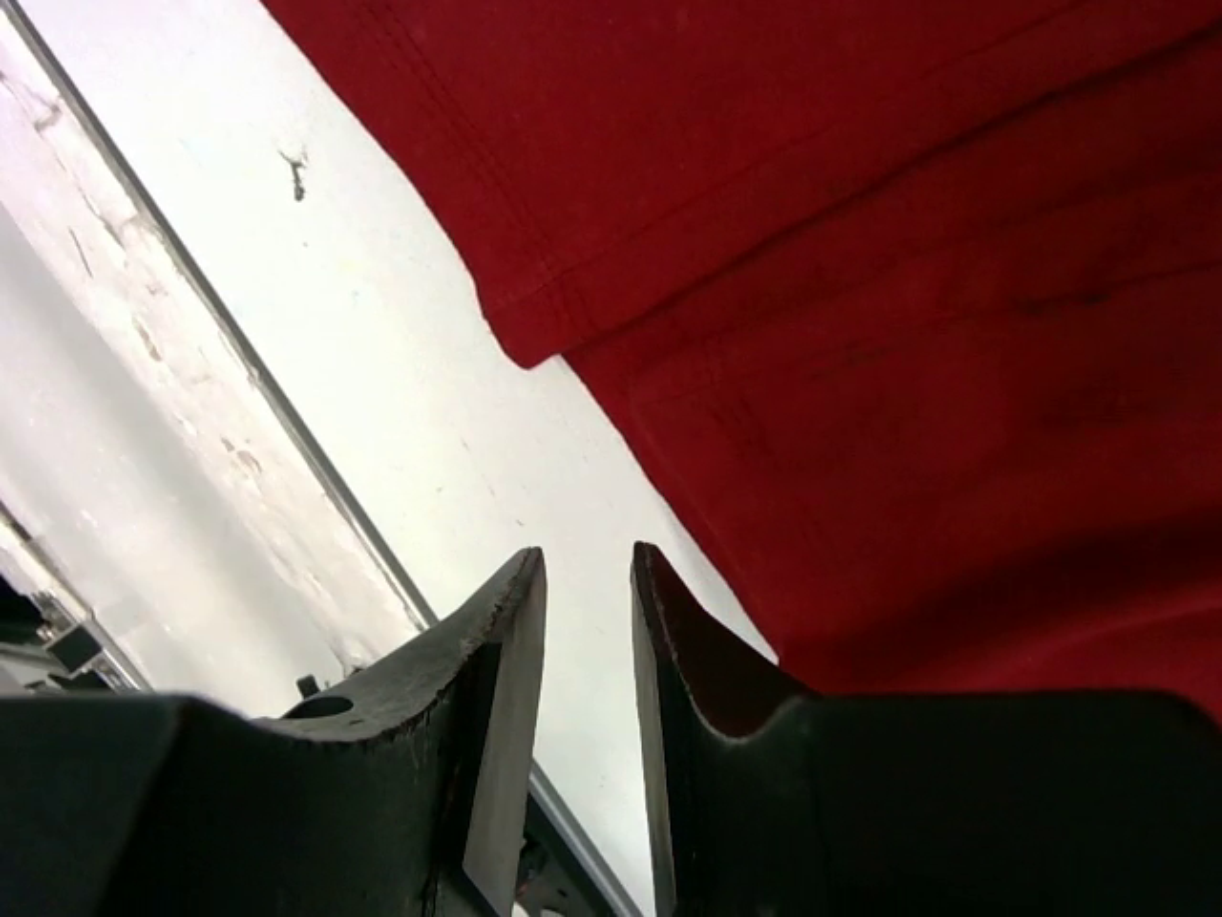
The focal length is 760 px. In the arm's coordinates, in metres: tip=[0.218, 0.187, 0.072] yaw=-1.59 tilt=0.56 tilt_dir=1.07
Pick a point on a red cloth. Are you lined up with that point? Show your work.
Red cloth: at (871, 258)
Going straight down, the gripper lands at: (680, 450)
Offset right in the picture ≈ 0.036 m
Offset up in the picture ≈ 0.054 m
Picture right, in the arm's axes = (cos(yaw), sin(yaw)) = (cos(-1.59), sin(-1.59)) = (-0.019, -1.000)
Picture up, in the arm's axes = (-sin(yaw), cos(yaw)) = (1.000, -0.019)
Move = offset right * picture right + offset up * picture up = 0.036 * (-0.019, -1.000) + 0.054 * (1.000, -0.019) = (0.053, -0.037) m
New position = tip + move = (0.218, 0.187) + (0.053, -0.037) = (0.271, 0.150) m
Distance to move = sqrt(0.053^2 + (-0.037)^2) = 0.065 m
Lined up (within 0.02 m)? 0.065 >= 0.02, so no
